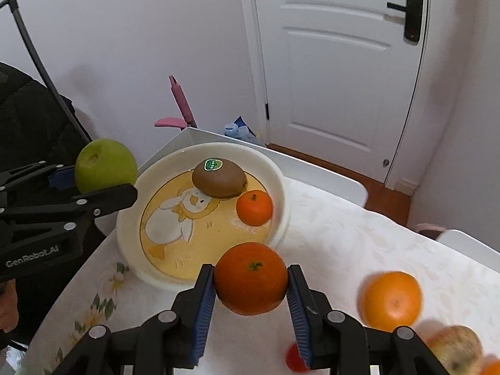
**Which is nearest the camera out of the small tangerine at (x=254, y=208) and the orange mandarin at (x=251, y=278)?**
the orange mandarin

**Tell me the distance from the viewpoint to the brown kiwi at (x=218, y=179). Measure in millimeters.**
261 millimeters

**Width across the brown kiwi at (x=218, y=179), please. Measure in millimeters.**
46 millimeters

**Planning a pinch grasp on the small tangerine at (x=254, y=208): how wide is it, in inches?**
1.5 inches

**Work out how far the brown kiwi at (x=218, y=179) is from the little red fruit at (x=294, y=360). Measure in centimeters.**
19.8 centimeters

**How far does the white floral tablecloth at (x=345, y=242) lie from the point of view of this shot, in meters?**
0.235 meters

